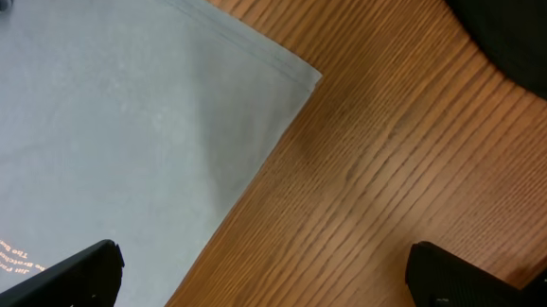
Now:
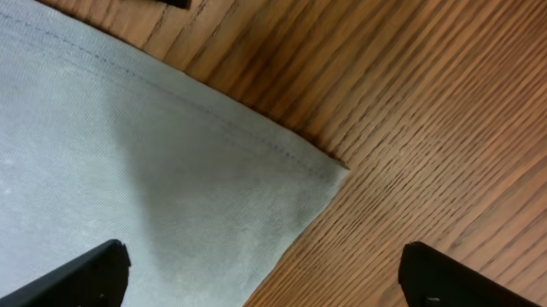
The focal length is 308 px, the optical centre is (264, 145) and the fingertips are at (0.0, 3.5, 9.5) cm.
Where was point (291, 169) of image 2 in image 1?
[287, 73]
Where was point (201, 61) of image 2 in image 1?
[238, 8]
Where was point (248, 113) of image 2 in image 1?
[263, 38]
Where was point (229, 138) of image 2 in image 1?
[252, 52]
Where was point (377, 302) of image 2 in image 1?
[344, 179]
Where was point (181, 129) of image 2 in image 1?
[224, 47]
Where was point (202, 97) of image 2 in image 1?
[238, 27]
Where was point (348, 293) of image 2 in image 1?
[325, 170]
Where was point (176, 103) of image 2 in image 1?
[223, 30]
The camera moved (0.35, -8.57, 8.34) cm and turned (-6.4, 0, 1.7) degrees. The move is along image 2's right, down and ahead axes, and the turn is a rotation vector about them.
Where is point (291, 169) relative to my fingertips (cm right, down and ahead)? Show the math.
In image 1: (287, 73)
Lens distortion: small
Without the rotation = (287, 73) rotated by (6.4, 0, -1.7) degrees = (285, 35)
Parallax in y = 35 - 169 = -134 px
Pixels from centre = 35 - 145 = -110 px
Depth = (focal length * move down - pixels from centre * move ahead) / parallax = (308 * (-8.57) - (-110) * 8.34) / (-134) = (-2639.56 - (-917.4)) / (-134) = -1722.16 / (-134) = 12.9 cm
Right of the camera = (x - centre x) * depth / focal length = (291 - 264) * 12.9 / 308 = 1.1 cm
Down from the camera = (y - centre y) * depth / focal length = (169 - 145) * 12.9 / 308 = 1.0 cm
Offset = (right, down, depth) - fingertips = (1.1, 1.0, 12.9) - (0.0, 3.5, 9.5) = (1.1, -2.5, 3.4) cm
If I closed now, would that point be between the fingertips? no
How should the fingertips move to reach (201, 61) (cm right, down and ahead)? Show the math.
In image 1: (238, 8)
Lens distortion: small
Without the rotation = (238, 8) rotated by (6.4, 0, -1.7) degrees = (232, -35)
Parallax in y = -35 - 61 = -96 px
Pixels from centre = -35 - 145 = -180 px
Depth = (focal length * move down - pixels from centre * move ahead) / parallax = (308 * (-8.57) - (-180) * 8.34) / (-96) = (-2639.56 - (-1501.2)) / (-96) = -1138.36 / (-96) = 11.9 cm
Right of the camera = (x - centre x) * depth / focal length = (201 - 264) * 11.9 / 308 = -2.4 cm
Down from the camera = (y - centre y) * depth / focal length = (61 - 145) * 11.9 / 308 = -3.2 cm
Offset = (right, down, depth) - fingertips = (-2.4, -3.2, 11.9) - (0.0, 3.5, 9.5) = (-2.4, -6.7, 2.4) cm
If I closed now, would that point be between the fingertips? no
